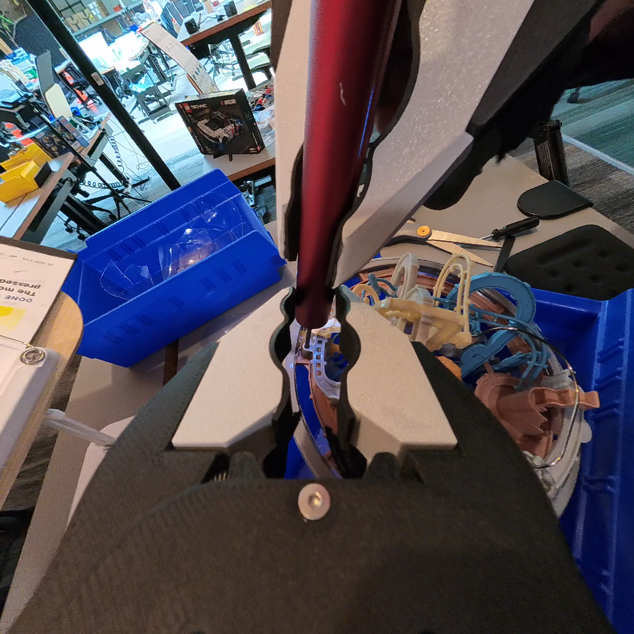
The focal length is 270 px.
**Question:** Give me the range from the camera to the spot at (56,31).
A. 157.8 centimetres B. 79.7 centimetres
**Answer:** B.

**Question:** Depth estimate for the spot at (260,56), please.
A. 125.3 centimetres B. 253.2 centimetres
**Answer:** B.

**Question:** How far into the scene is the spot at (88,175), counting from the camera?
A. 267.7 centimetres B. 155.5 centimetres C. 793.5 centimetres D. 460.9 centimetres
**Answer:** A.

